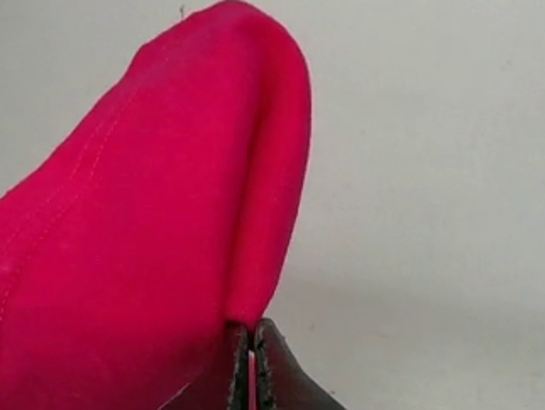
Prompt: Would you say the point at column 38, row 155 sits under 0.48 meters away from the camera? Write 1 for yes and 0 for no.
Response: 0

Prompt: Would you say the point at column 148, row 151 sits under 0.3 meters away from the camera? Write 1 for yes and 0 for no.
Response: 1

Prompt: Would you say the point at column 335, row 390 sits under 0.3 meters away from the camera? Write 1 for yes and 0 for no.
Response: 0

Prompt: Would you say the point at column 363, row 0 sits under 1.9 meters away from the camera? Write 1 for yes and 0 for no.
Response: 1

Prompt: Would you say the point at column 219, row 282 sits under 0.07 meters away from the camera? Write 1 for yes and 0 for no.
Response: 0

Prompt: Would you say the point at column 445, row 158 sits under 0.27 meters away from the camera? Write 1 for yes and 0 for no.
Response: 0

